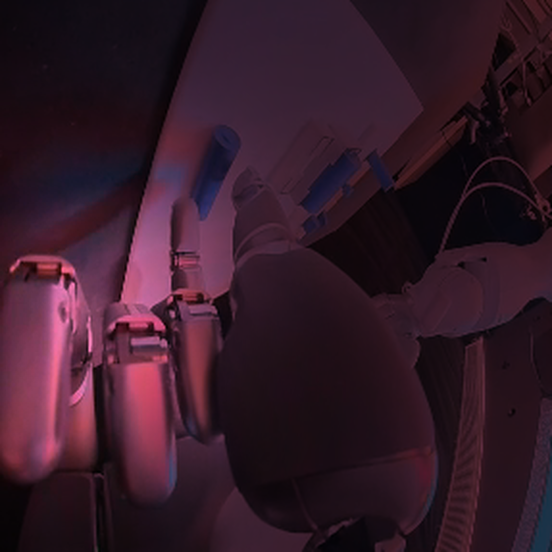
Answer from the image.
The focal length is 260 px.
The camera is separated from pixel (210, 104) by 0.104 meters.
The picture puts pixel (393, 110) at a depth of 0.258 meters.
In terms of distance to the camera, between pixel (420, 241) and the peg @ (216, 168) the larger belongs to pixel (420, 241).
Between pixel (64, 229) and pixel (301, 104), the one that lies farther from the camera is pixel (301, 104).
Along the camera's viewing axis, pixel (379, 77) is 0.180 meters out.
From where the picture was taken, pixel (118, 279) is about 0.171 meters away.
